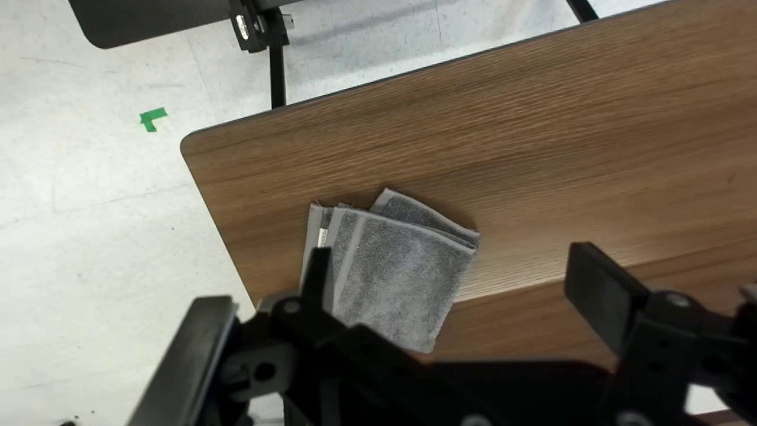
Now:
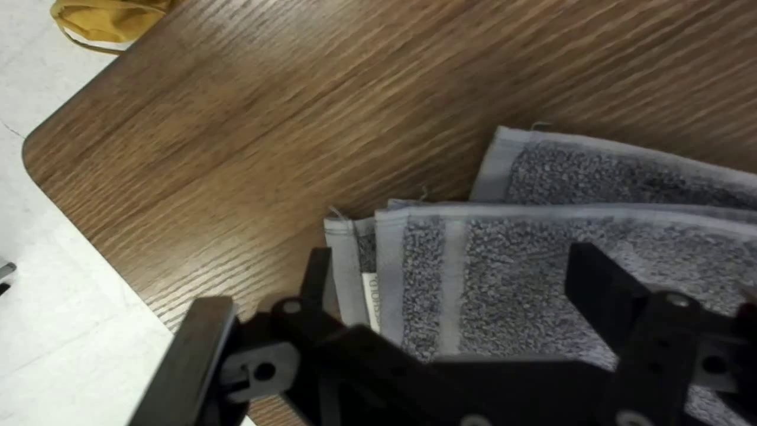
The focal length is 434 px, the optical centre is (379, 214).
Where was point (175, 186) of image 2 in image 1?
[250, 173]
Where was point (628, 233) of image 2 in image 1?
[418, 235]
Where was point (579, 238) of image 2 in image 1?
[402, 232]
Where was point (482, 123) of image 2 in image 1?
[380, 184]
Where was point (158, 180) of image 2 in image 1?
[242, 169]
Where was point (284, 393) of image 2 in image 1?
on the gripper
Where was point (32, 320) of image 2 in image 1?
out of view
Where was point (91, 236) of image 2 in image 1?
[199, 184]
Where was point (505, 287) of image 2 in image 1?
[374, 244]
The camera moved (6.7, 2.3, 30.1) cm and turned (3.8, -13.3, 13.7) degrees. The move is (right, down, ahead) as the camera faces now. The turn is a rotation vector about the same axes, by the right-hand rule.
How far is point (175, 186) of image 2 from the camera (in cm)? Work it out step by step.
In image 1: (250, 173)
Lens distortion: small
Corrected for the turn = (250, 173) rotated by (-3.8, 13.3, -13.7) degrees = (351, 221)
Disparity in x = 351 - 175 = 176 px
Pixels from centre = 351 - 379 = -28 px
Depth = (focal length · move right - pixels from centre · move ahead) / disparity = (434 · 6.7 - (-28) · 30.1) / 176 = (2907.8 - (-842.8)) / 176 = 3750.6 / 176 = 21.3 cm
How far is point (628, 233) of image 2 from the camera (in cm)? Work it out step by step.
In image 1: (418, 235)
Lens distortion: small
Corrected for the turn = (418, 235) rotated by (-3.8, 13.3, -13.7) degrees = (531, 243)
Disparity in x = 531 - 628 = -97 px
Pixels from centre = 531 - 379 = 152 px
Depth = (focal length · move right - pixels from centre · move ahead) / disparity = (434 · 6.7 - 152 · 30.1) / (-97) = (2907.8 - 4575.2) / (-97) = -1667.4 / (-97) = 17.2 cm
